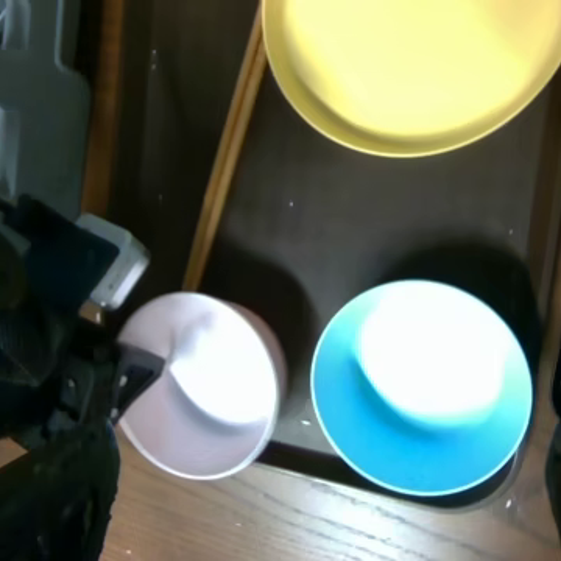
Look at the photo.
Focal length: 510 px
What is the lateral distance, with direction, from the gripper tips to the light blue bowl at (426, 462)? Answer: Centering the tool tip on the light blue bowl at (426, 462) calls for a sideways translation of 6 centimetres to the right.
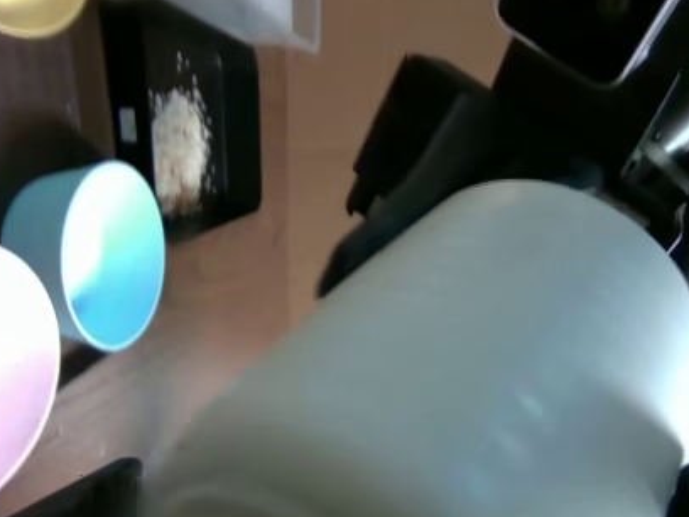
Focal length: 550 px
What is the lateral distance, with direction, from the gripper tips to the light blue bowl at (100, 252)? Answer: Centering the tool tip on the light blue bowl at (100, 252) calls for a sideways translation of 22 centimetres to the left.
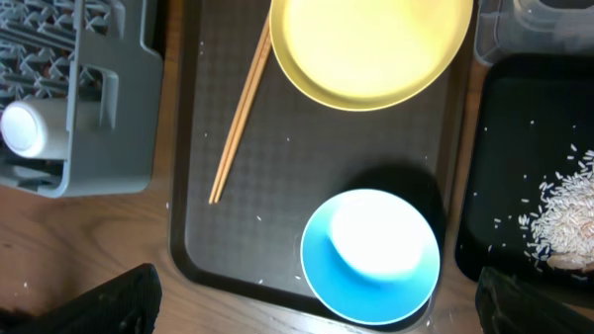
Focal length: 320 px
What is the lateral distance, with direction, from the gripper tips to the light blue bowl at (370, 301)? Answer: Centering the tool tip on the light blue bowl at (370, 301) calls for a sideways translation of 5 centimetres to the right.
